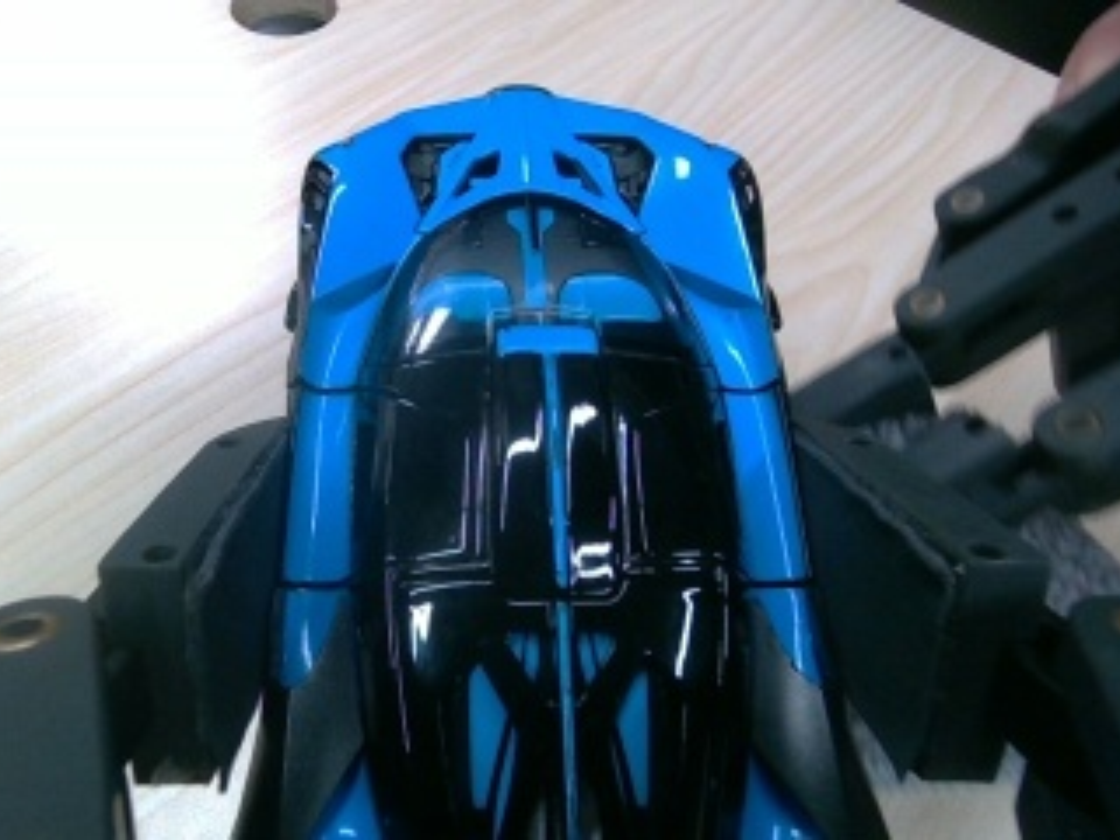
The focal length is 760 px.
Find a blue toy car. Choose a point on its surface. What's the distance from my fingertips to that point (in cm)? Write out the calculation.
Where the fingertips would meet: pixel (527, 470), depth ≈ 11.4 cm
Blue toy car: pixel (547, 666), depth ≈ 7.4 cm
Ahead = object depth − fingertip depth = 7.4 − 11.4 = -4.0 cm
Right of the fingertips ≈ -0.1 cm
Down from the fingertips ≈ 1.7 cm
Straight-line distance = √(ahead² + right² + down²) = √((-4.0)² + (-0.1)² + 1.7²) = 4.3 cm
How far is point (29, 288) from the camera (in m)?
0.26
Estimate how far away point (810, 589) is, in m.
0.08
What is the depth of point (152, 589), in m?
0.07
